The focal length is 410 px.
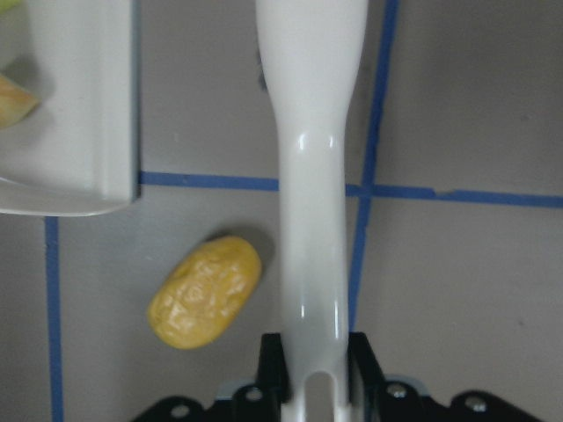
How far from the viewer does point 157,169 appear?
307 mm

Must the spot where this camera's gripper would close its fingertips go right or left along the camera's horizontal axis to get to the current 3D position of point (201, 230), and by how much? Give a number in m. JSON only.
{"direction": "left", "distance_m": 0.078}

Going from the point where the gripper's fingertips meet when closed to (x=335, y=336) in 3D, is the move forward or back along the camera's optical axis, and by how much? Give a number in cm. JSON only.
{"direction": "back", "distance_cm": 2.1}

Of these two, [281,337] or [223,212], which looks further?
[223,212]

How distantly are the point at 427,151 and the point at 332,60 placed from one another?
20.1cm

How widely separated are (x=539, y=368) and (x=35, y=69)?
1.557 feet

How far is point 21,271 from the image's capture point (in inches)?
12.43

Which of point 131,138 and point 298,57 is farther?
point 131,138

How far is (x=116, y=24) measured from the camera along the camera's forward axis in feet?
0.923

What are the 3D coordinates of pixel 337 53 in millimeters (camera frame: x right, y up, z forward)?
(17, 53, 138)

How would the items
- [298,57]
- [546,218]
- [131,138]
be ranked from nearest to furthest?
1. [298,57]
2. [131,138]
3. [546,218]

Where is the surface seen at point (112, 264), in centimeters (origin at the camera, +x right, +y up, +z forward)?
(-13.7, -4.4, 31.9)

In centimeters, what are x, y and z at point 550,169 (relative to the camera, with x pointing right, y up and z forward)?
(21.0, 3.1, 32.3)

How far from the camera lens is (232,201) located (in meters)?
0.314

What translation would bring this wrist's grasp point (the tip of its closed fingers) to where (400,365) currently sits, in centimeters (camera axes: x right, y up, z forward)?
(8.7, -7.5, 19.0)

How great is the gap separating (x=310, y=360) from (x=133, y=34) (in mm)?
256

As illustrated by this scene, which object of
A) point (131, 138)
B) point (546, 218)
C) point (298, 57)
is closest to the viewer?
point (298, 57)

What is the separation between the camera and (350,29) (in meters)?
0.139

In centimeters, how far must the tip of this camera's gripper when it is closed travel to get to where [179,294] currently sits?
15.5

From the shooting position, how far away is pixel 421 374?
353mm

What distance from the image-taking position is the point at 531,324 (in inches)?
13.76

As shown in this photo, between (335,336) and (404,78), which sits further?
(404,78)

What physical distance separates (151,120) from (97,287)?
5.50 inches

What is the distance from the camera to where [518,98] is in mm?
311

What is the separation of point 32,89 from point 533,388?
47.8 centimetres

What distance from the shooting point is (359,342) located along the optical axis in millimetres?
148

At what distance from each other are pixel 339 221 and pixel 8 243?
0.946 ft
